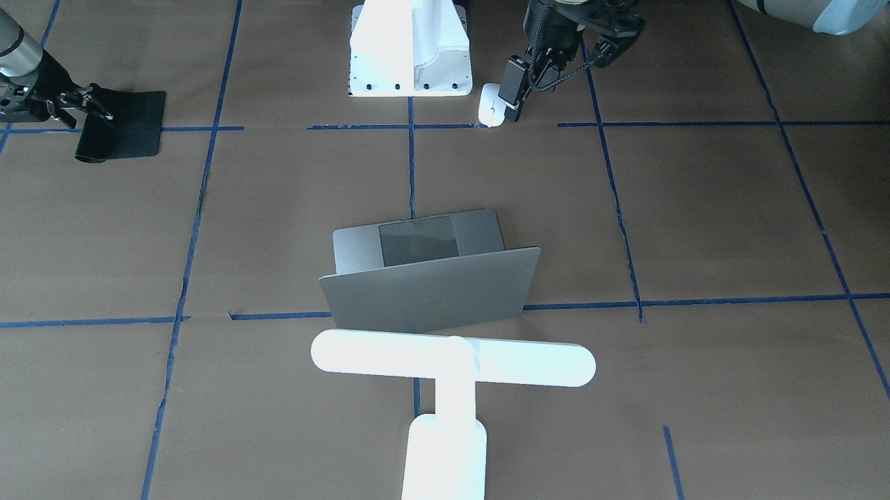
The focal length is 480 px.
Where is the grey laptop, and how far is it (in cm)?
(446, 272), 66.5 cm
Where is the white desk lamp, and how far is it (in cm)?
(446, 453), 42.2 cm
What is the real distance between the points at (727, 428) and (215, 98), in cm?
114.5
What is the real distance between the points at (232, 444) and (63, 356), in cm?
32.3
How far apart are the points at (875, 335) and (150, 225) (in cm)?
132.1
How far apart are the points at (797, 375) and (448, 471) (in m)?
0.715
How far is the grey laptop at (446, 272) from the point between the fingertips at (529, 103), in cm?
27.6
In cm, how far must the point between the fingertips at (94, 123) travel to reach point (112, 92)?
10.5
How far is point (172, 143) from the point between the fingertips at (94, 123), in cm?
14.4
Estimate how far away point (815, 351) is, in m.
0.842
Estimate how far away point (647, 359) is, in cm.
81.8
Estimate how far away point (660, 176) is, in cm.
97.2
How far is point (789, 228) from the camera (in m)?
0.934
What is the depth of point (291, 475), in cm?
72.4
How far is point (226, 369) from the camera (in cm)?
78.2
